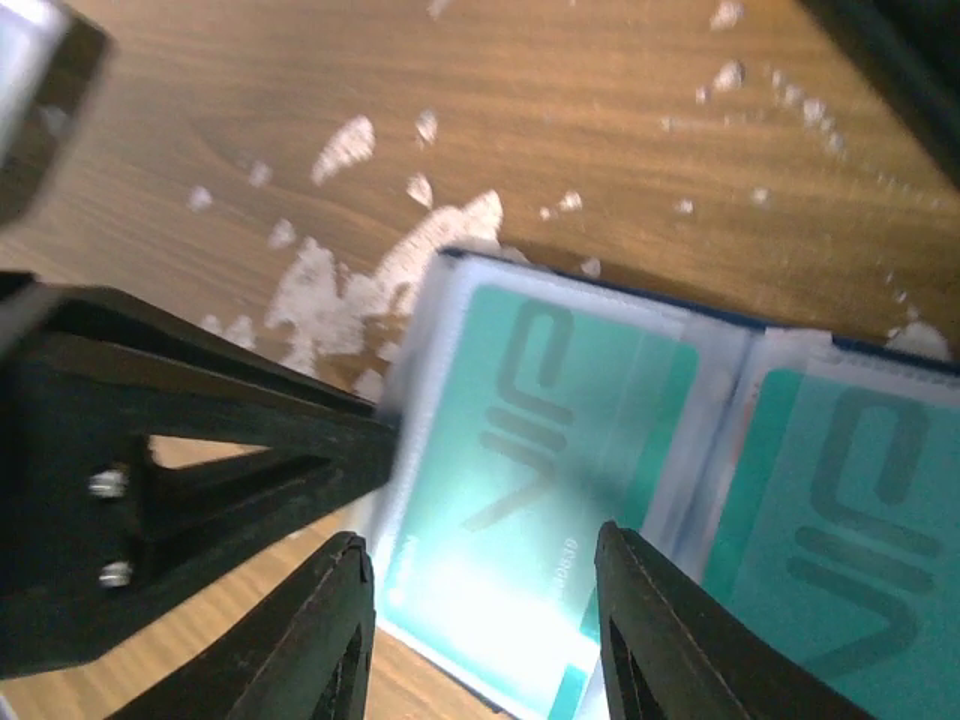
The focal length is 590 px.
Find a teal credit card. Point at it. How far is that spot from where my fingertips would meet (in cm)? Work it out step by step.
Where the fingertips would meet: pixel (485, 564), depth ≈ 9.6 cm
Teal credit card: pixel (558, 413), depth ≈ 12.7 cm
Forward = object depth - fingertip depth = 12.7 - 9.6 = 3.1 cm
Right of the fingertips ≈ 1.6 cm
Down from the fingertips ≈ -2.2 cm
Straight-line distance = sqrt(forward^2 + right^2 + down^2) = sqrt(3.1^2 + 1.6^2 + (-2.2)^2) = 4.1 cm
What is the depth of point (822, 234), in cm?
11.7
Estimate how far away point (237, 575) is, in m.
0.19
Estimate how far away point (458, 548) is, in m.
0.14
